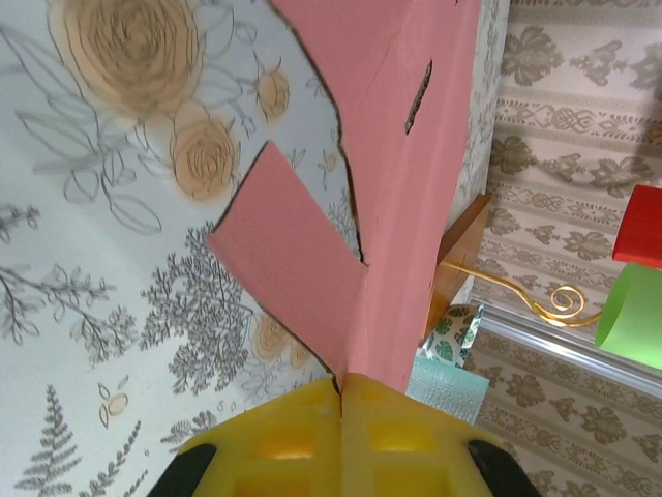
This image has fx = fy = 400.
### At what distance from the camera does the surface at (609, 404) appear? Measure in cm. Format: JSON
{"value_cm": 74.0}

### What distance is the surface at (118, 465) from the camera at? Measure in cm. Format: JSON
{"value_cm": 14.8}

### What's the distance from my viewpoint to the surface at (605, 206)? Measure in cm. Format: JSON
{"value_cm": 53.8}

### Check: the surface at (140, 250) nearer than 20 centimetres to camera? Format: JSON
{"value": true}

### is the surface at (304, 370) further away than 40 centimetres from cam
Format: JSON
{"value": false}

